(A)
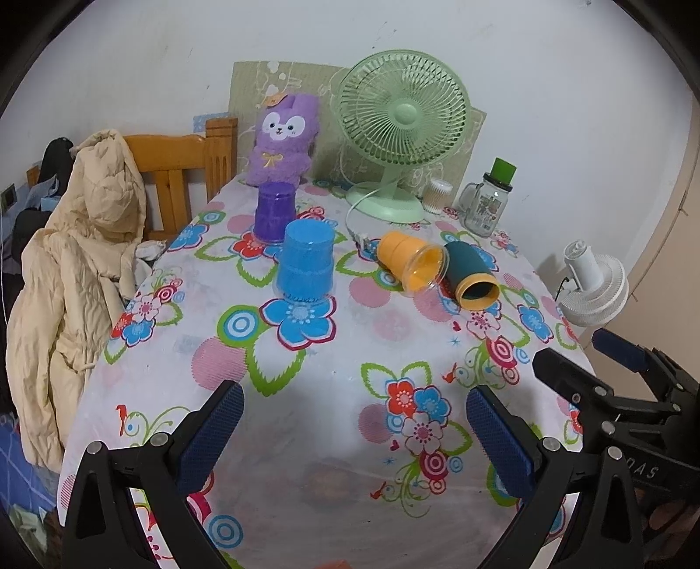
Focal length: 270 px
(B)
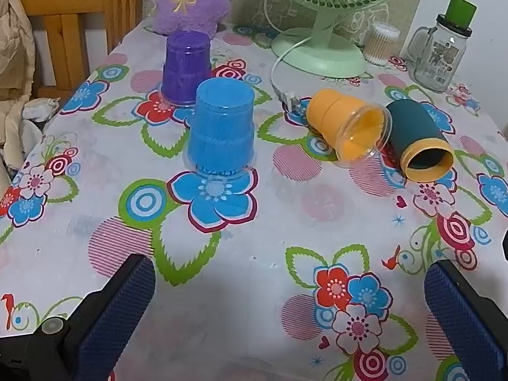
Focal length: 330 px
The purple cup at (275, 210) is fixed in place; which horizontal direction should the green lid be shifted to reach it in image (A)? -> left
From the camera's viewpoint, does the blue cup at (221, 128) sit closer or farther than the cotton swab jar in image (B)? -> closer
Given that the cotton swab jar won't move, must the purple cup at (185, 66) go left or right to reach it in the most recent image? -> right
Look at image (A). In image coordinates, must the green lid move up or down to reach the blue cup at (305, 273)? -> down
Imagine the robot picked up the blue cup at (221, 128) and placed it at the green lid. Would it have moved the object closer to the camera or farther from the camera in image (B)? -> farther
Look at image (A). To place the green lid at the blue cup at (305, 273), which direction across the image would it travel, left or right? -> left
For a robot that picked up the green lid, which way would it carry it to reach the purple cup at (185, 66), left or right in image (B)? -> left
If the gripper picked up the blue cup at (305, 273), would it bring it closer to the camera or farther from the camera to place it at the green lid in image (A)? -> farther
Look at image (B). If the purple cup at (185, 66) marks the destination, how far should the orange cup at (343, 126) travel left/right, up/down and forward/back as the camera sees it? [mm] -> left 175 mm, up 74 mm, forward 23 mm
